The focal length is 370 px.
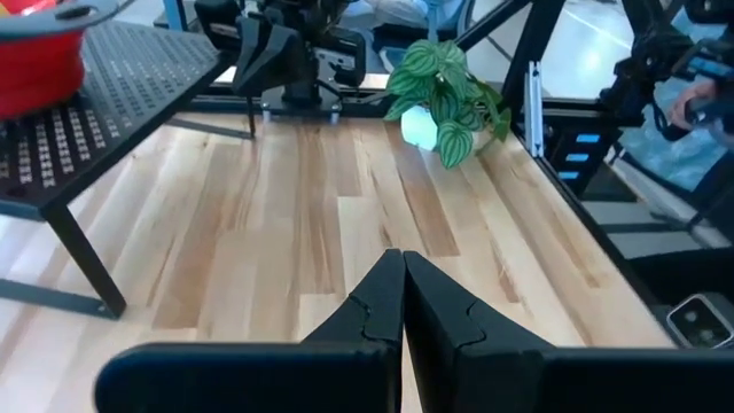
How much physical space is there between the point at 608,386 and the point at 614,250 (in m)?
0.503

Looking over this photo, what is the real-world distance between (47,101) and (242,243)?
0.202 meters

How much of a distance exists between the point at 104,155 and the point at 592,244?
0.512 metres

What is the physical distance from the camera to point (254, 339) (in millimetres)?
322

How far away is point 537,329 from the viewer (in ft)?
1.170

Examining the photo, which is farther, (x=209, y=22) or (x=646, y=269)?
(x=646, y=269)

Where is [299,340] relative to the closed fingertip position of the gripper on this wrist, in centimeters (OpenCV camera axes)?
(-7.1, 9.5, 21.5)

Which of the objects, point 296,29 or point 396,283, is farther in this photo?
point 296,29

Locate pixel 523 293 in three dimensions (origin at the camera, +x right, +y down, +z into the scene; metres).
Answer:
(0.162, 0.087, 0.389)

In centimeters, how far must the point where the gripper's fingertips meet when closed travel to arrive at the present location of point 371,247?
30.8

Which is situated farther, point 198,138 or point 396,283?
point 198,138

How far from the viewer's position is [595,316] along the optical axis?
0.376 meters

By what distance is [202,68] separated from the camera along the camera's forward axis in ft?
1.291

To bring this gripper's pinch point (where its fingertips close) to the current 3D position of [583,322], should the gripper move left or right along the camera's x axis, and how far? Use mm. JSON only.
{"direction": "right", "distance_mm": 203}

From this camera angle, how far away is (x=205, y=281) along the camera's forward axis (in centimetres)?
36.0

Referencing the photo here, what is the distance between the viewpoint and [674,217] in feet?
6.444

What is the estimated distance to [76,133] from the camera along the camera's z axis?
285mm

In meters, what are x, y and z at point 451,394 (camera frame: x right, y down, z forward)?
(0.014, 0.031, 0.063)

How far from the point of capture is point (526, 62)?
0.605 meters

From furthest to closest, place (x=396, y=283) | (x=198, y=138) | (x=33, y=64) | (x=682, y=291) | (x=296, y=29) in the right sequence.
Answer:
(x=198, y=138)
(x=682, y=291)
(x=296, y=29)
(x=33, y=64)
(x=396, y=283)

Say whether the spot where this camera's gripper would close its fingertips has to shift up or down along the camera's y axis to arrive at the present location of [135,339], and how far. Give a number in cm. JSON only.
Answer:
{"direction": "down", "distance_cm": 8.9}

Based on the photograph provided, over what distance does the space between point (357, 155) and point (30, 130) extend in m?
0.361

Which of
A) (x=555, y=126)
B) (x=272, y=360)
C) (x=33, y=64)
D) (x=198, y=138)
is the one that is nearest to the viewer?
(x=272, y=360)

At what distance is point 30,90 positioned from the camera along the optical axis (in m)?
0.274

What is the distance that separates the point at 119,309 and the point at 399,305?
34.2 cm

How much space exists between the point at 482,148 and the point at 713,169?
200.2 cm

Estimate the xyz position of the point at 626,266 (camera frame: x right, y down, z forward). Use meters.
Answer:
(0.304, 0.067, 0.434)
